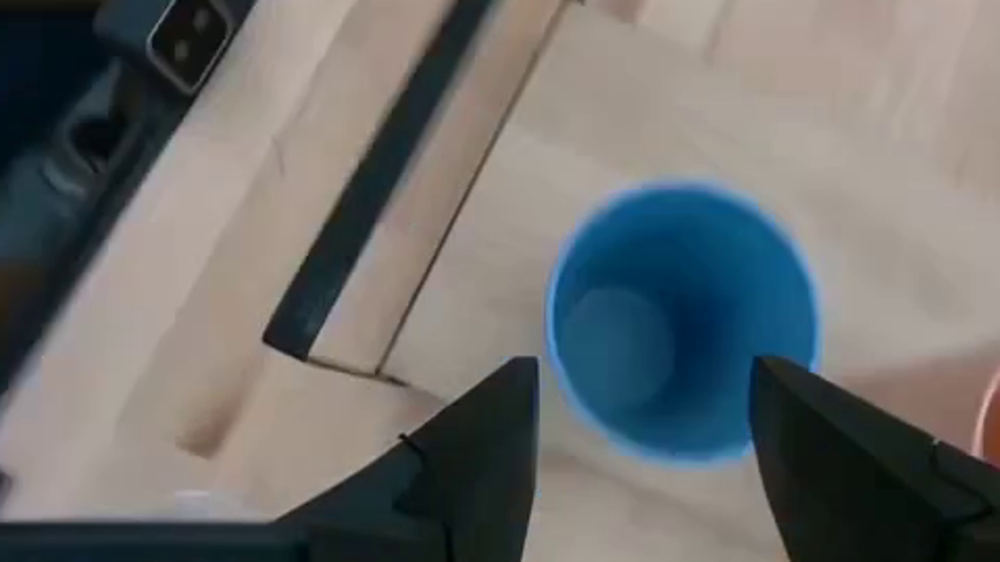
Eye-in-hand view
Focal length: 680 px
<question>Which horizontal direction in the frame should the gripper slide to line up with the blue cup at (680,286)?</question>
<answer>Right</answer>
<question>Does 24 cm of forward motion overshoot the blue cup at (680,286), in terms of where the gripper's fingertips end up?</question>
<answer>Yep</answer>
